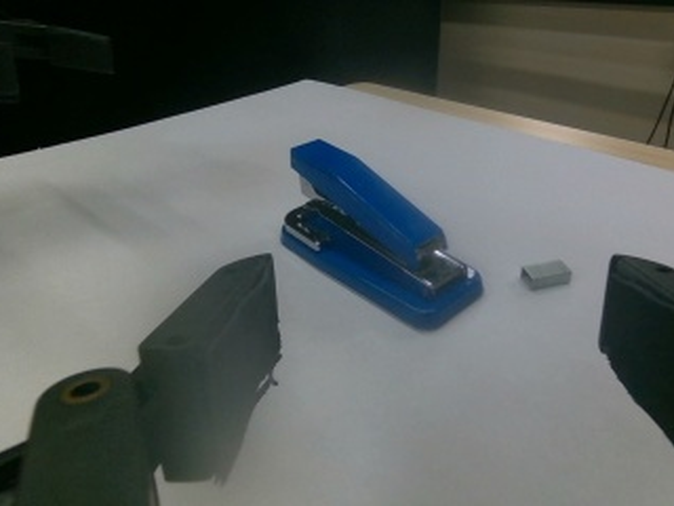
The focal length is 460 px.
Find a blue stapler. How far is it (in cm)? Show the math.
Position in the image: (359, 230)
Endpoints: (345, 283), (402, 197)
Size in pixels = √((402 - 345)² + (283 - 197)²) = 103 px
Actual size ≈ 5.6 cm
Distance = focal length · actual size / size in pixels = 460 · 5.6 / 103 = 25.0 cm
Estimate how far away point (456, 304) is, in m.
0.231
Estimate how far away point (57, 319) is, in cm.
24.3
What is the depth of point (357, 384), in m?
0.199
